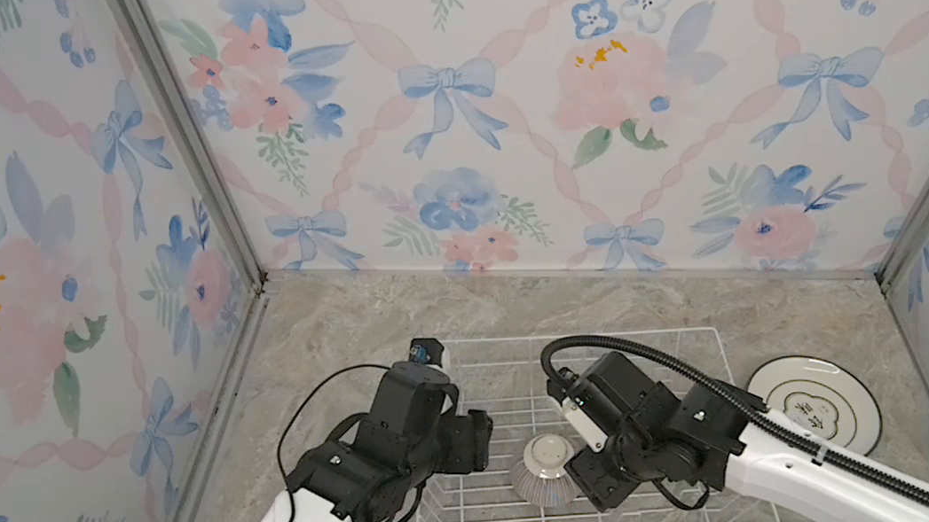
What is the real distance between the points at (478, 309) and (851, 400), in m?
0.627
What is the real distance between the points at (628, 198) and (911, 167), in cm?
46.1
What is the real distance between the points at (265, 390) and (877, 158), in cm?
106.2
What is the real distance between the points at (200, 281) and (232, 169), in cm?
19.2
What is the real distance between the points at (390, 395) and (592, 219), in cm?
68.4
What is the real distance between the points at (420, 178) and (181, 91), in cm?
36.4
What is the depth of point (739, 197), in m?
1.141
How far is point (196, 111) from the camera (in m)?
1.006
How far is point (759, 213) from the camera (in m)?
1.162
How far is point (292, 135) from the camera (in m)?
1.042
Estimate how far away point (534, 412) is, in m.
1.018
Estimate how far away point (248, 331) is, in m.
1.188
